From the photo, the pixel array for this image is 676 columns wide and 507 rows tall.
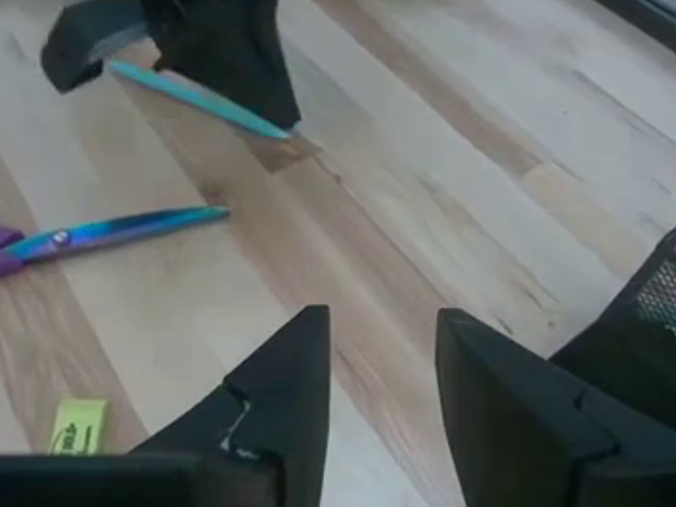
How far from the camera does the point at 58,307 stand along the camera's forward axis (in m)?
0.315

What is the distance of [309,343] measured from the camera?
0.290ft

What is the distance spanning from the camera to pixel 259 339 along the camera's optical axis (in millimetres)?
318

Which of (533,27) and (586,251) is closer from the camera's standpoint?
(586,251)

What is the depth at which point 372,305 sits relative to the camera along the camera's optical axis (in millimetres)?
337

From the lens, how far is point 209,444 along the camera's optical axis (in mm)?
61

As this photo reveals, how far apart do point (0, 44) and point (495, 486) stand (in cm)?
47.1

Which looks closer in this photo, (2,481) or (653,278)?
(2,481)

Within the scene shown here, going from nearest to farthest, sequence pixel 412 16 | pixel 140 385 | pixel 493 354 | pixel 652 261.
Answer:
pixel 493 354 < pixel 652 261 < pixel 140 385 < pixel 412 16

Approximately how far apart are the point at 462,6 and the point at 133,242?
0.346m

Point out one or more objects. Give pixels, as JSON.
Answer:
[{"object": "teal pen", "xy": [202, 102]}]

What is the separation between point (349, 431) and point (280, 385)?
232mm

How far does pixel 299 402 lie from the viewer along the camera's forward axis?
0.070 meters

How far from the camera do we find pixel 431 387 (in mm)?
313

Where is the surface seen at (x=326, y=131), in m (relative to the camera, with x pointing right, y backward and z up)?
(-0.008, -0.412, 0.082)

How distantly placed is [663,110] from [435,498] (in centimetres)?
34.5

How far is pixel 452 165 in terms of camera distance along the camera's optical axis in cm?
40.5

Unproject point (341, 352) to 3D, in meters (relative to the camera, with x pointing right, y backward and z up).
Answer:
(0.002, -0.319, -0.050)
